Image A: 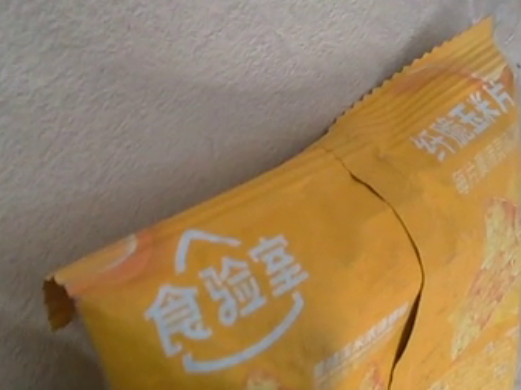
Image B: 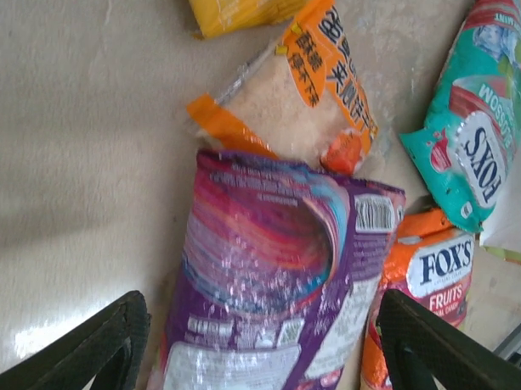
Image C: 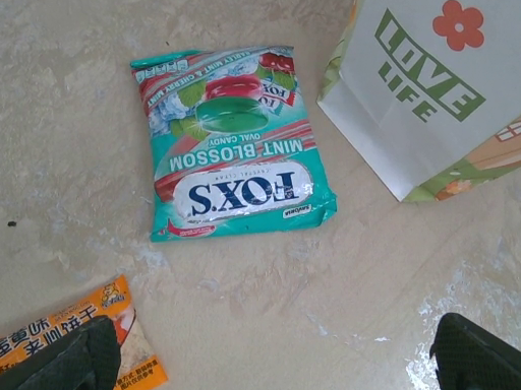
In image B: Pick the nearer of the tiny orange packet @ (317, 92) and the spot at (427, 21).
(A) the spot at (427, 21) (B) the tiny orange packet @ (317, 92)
(B) the tiny orange packet @ (317, 92)

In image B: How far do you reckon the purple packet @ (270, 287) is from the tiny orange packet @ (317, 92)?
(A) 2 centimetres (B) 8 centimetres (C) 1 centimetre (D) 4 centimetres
(B) 8 centimetres

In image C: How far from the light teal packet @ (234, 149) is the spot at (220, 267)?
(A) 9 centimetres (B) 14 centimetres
(A) 9 centimetres

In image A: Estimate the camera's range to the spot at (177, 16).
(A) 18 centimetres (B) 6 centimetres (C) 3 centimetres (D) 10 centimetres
(D) 10 centimetres

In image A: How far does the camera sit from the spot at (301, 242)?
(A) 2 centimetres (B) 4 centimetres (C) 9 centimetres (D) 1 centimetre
(C) 9 centimetres

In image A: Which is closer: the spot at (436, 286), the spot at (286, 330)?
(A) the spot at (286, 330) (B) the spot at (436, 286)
(A) the spot at (286, 330)

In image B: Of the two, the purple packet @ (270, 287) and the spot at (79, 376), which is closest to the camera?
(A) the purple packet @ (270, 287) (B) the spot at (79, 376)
(B) the spot at (79, 376)

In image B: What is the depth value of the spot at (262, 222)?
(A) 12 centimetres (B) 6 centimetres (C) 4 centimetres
(A) 12 centimetres

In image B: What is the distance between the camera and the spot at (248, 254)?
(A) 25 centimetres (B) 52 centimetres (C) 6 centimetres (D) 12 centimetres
(D) 12 centimetres

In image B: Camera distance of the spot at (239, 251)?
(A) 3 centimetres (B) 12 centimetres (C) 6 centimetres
(B) 12 centimetres

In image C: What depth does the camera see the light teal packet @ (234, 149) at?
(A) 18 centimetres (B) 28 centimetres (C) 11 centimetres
(B) 28 centimetres

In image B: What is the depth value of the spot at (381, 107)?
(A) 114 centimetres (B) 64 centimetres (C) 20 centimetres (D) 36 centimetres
(C) 20 centimetres

